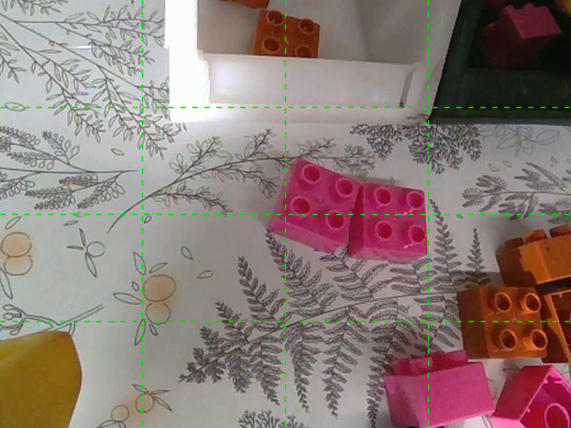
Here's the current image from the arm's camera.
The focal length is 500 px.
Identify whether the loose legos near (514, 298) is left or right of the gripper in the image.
right

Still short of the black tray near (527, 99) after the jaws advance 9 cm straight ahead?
yes

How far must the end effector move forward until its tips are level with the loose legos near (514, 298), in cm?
11

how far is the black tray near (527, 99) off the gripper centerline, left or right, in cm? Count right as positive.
11

